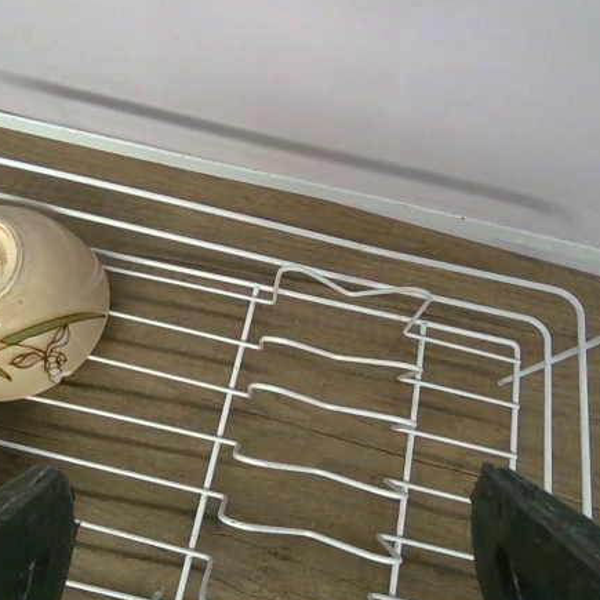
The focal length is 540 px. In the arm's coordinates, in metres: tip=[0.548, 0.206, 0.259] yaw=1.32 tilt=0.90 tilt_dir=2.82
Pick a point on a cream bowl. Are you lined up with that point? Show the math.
Cream bowl: at (2, 291)
Spot straight below the gripper: (236, 547)
Gap right in the picture ≈ -0.126 m
Gap up in the picture ≈ 0.115 m
Picture right, in the arm's axes = (cos(yaw), sin(yaw)) = (cos(1.32), sin(1.32)) = (0.248, 0.969)
Picture up, in the arm's axes = (-sin(yaw), cos(yaw)) = (-0.969, 0.248)
Move = gap right × picture right + gap up × picture up = -0.126 × (0.248, 0.969) + 0.115 × (-0.969, 0.248) = (-0.143, -0.094) m
Goal = tip + move = (0.548, 0.206) + (-0.143, -0.094) = (0.405, 0.112) m
Distance to move = √((-0.143)² + (-0.094)²) = 0.171 m
Lined up (within 0.02 m)? 0.171 ≥ 0.02, so no
